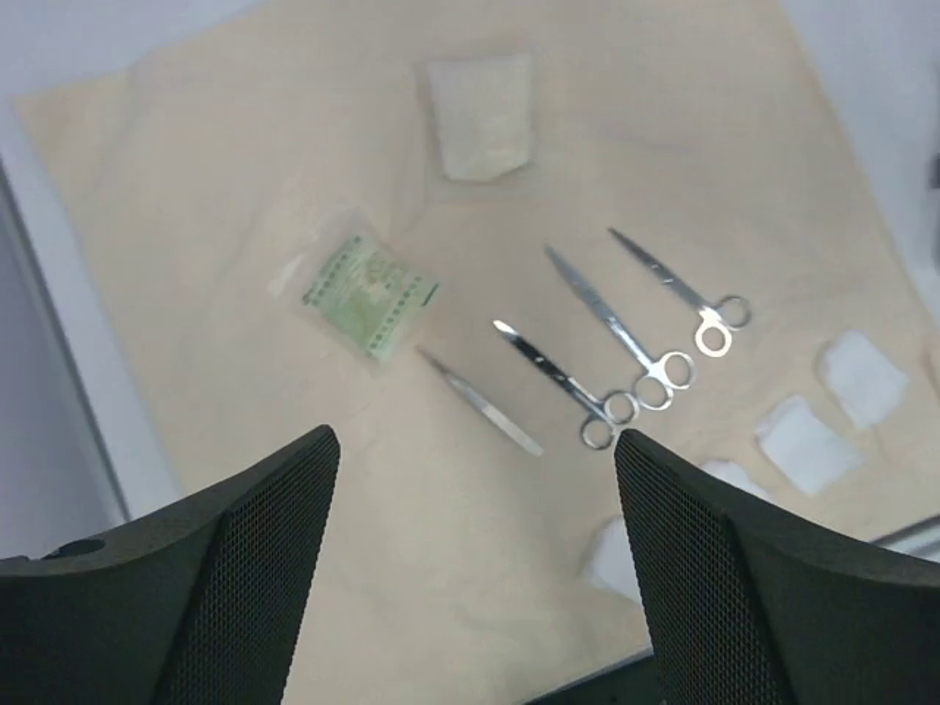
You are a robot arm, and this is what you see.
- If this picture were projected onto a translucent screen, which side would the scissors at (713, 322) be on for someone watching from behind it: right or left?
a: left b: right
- a
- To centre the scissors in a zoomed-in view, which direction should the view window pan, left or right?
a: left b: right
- b
